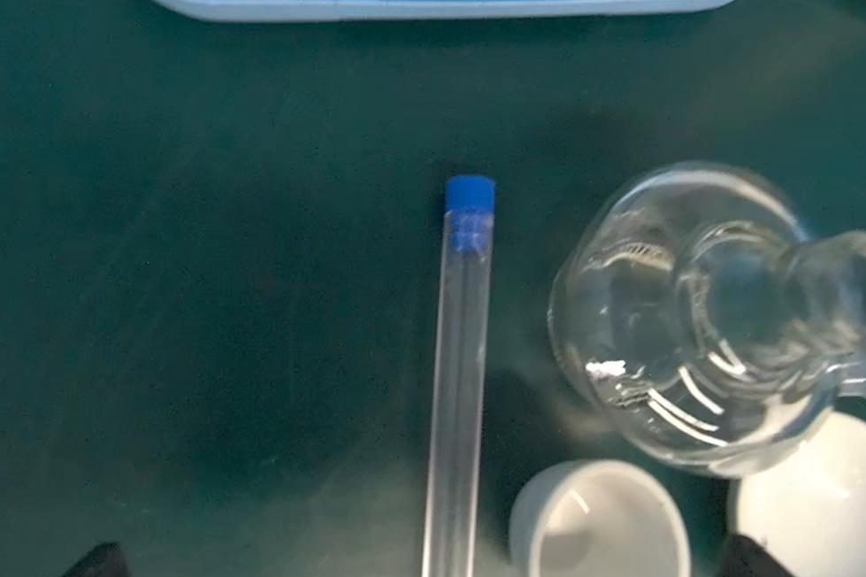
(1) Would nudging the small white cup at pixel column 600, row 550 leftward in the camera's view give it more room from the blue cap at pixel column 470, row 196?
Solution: No.
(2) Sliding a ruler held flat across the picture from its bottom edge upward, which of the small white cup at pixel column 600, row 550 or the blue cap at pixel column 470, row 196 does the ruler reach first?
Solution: The small white cup.
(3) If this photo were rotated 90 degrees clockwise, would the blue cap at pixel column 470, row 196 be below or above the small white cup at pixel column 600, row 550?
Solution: Above.
